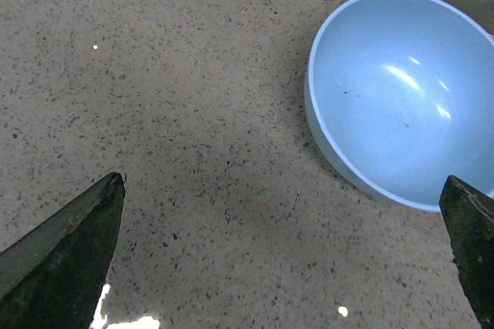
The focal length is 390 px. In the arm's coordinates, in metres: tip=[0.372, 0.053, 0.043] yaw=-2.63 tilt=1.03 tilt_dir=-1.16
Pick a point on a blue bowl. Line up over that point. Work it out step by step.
Blue bowl: at (415, 103)
Where the gripper would land: (218, 260)
Offset right in the picture ≈ 0.133 m
Offset up in the picture ≈ 0.106 m
Picture right, in the arm's axes = (cos(yaw), sin(yaw)) = (cos(-2.63), sin(-2.63)) = (-0.872, -0.490)
Picture up, in the arm's axes = (-sin(yaw), cos(yaw)) = (0.490, -0.872)
Move = offset right * picture right + offset up * picture up = 0.133 * (-0.872, -0.490) + 0.106 * (0.490, -0.872) = (-0.064, -0.158) m
New position = tip + move = (0.372, 0.053) + (-0.064, -0.158) = (0.308, -0.105) m
Length of the move = sqrt((-0.064)^2 + (-0.158)^2) = 0.170 m
Lined up before the move (within 0.02 m)? 0.170 >= 0.02, so no
